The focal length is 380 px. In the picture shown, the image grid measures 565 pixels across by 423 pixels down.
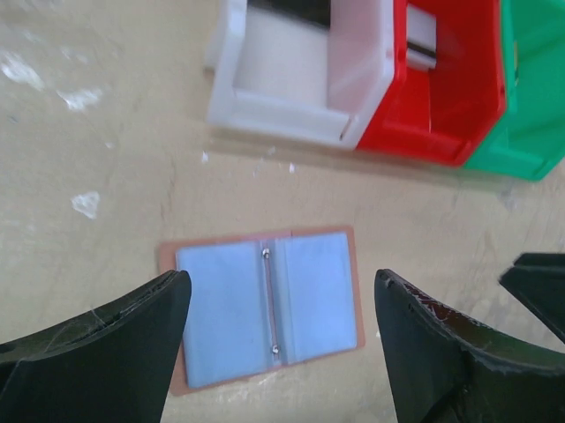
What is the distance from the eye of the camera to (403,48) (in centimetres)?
26.8

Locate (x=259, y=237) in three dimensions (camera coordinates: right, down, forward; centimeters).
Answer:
(-1.8, 2.0, 29.4)

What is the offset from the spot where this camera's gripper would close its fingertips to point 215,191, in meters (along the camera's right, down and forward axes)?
(-0.049, -0.041, 0.137)

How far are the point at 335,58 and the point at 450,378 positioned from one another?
0.966ft

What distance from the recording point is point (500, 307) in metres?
0.395

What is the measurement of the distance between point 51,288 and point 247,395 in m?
0.151

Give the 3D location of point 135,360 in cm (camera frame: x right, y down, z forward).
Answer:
(-3.8, 3.9, 10.0)

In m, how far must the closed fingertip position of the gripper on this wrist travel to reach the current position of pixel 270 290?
0.146

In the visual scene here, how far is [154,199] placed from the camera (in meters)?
0.267

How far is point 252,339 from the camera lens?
27.7 cm

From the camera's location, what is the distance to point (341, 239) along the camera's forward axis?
321mm

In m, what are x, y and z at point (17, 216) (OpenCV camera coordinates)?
(-0.160, 0.003, 0.234)

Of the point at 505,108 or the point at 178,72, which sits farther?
the point at 505,108

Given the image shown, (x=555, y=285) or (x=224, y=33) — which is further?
(x=224, y=33)

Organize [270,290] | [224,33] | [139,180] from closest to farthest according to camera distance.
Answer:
[224,33]
[139,180]
[270,290]

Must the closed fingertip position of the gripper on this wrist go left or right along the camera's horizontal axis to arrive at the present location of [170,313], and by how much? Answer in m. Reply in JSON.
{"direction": "left", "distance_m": 0.036}

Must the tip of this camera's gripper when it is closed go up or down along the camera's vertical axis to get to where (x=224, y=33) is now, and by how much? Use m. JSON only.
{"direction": "up", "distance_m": 0.131}

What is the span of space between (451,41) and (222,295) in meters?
0.319

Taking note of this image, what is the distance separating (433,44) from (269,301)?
0.301 m

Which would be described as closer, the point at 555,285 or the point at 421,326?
the point at 421,326

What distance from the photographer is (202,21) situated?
295mm

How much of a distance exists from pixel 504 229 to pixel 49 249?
1.403 ft

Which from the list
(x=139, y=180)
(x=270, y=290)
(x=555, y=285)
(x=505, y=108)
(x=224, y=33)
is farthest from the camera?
(x=505, y=108)

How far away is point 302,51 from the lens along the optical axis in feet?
1.067

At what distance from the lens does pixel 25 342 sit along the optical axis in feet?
0.258

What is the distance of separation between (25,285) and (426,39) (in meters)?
0.395

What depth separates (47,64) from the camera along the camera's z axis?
0.820ft
